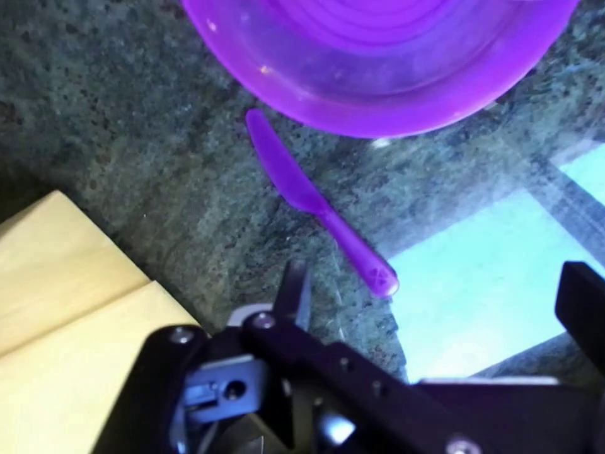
[INFO] farther one between the spot at pixel (537, 64) and the plate located at (379, 110): the spot at pixel (537, 64)
[INFO] the purple utensil located at (309, 197) depth (from camera): 31.8 cm
[INFO] distance from camera to the wooden knife block located at (64, 340): 25.4 cm
[INFO] range to the spot at pixel (383, 291): 35.1 cm
[INFO] Distance (the plate located at (379, 110), the purple utensil located at (309, 197)): 9.9 cm
[INFO] distance the wooden knife block located at (64, 340) to the spot at pixel (33, 53): 16.4 cm
[INFO] the spot at pixel (33, 53) distance to camera: 28.0 cm
